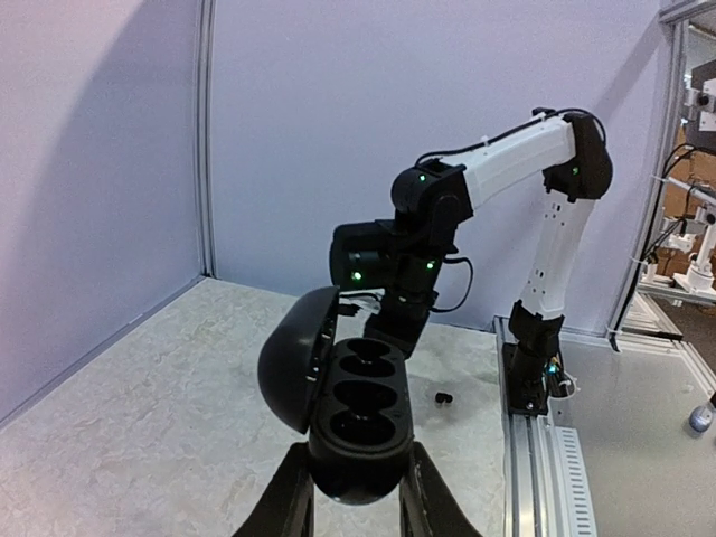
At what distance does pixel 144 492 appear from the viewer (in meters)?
0.36

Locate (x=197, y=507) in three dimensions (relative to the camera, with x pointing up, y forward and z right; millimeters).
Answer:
(-287, 359, -185)

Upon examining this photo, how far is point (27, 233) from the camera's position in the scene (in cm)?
44.6

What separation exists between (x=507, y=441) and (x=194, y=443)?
44.6 cm

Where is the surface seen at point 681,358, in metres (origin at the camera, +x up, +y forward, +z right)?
(-0.227, 0.659, 0.782)

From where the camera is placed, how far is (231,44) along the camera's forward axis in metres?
0.75

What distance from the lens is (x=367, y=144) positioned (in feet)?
2.50

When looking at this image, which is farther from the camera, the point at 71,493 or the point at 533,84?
the point at 533,84

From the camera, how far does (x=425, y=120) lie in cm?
71.4

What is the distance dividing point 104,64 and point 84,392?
56.9 cm

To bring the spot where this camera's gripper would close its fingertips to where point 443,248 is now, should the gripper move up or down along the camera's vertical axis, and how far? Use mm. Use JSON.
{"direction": "up", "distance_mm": 68}

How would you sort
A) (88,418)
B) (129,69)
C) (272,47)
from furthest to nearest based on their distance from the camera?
(272,47) > (129,69) > (88,418)

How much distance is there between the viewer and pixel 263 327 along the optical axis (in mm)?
735

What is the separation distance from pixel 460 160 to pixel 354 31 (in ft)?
1.54

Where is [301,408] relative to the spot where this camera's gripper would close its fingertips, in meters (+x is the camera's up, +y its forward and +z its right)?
(0.022, -0.016, -0.012)

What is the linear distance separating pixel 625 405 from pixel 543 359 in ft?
0.68

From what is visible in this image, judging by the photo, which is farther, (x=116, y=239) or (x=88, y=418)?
(x=116, y=239)

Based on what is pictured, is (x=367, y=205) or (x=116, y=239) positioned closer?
(x=116, y=239)

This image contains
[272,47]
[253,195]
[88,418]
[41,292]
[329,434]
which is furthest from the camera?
[253,195]

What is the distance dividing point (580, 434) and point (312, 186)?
0.71 metres

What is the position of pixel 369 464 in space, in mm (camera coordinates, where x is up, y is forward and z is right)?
(-42, 72, 3)

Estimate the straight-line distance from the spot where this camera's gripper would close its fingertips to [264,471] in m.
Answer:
0.41

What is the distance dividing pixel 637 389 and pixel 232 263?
0.98m

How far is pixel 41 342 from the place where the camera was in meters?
0.49

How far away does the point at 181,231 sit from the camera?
858mm

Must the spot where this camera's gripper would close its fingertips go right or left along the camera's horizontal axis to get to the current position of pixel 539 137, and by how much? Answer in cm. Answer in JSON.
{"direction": "right", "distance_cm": 21.7}

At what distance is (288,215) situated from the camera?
86.8 centimetres
